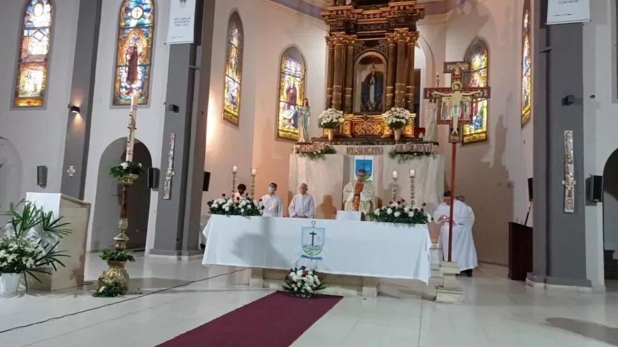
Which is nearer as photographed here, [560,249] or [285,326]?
[285,326]

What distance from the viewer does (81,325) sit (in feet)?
15.4

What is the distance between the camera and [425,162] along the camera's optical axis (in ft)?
42.0

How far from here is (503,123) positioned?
1354 centimetres

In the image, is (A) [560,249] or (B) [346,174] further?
(B) [346,174]

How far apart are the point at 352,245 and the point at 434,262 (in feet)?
14.2

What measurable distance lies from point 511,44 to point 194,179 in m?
9.79

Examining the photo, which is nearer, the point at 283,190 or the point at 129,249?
the point at 129,249

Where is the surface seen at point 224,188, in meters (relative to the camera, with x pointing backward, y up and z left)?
(-13.74, -0.44, 2.52)

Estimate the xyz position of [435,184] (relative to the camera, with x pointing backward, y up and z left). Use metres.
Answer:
(-12.62, -0.30, -3.47)

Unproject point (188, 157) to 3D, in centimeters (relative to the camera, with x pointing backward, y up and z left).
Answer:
(-1180, 41, 308)

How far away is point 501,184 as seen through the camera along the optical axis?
1343 centimetres

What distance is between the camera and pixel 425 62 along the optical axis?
1703 cm

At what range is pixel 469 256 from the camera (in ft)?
34.9

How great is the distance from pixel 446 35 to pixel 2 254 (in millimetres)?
15305

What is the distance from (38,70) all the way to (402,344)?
1352cm

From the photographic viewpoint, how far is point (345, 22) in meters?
15.6

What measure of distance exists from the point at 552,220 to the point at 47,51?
14.0 metres

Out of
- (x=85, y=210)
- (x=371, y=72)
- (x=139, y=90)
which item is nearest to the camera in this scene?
(x=85, y=210)

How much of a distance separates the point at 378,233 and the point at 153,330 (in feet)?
11.6

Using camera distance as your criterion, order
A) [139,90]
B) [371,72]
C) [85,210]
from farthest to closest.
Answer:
[371,72] → [139,90] → [85,210]

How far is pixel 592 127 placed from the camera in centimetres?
897

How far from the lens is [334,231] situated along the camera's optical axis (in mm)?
7062
